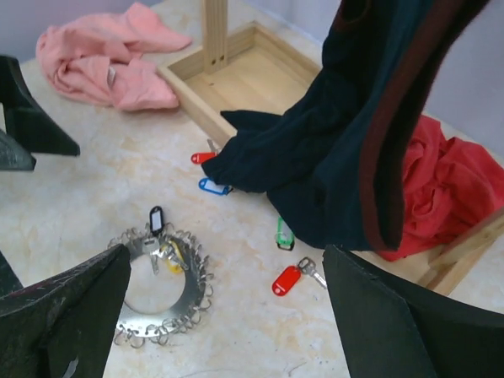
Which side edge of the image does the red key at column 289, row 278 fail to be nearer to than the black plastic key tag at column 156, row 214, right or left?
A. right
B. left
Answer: B
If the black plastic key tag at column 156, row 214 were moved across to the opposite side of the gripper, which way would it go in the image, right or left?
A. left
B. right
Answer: B
